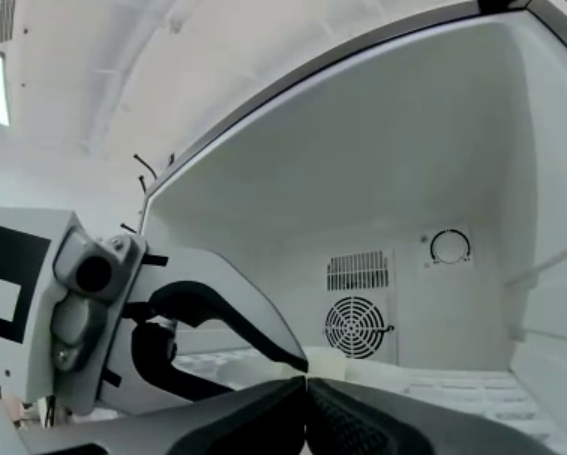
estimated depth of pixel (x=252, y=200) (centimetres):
28.0
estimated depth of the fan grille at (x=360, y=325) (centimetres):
27.6
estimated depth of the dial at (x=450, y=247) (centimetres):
22.8
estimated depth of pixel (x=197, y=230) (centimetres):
34.7
